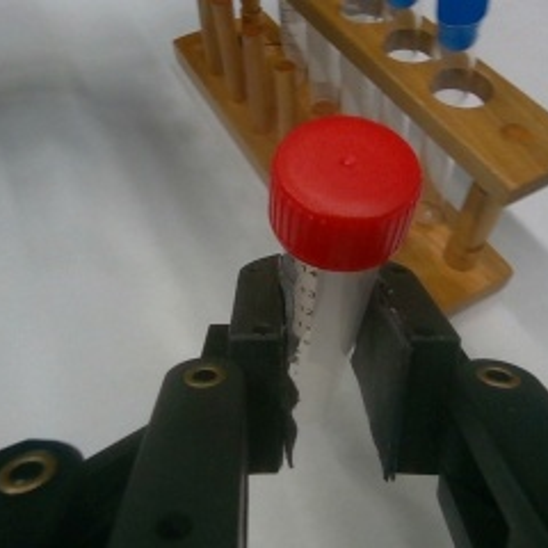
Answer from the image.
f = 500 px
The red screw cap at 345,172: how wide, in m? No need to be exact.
0.02 m

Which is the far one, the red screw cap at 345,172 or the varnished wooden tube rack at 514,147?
the varnished wooden tube rack

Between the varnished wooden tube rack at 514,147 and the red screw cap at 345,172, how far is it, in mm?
124 mm

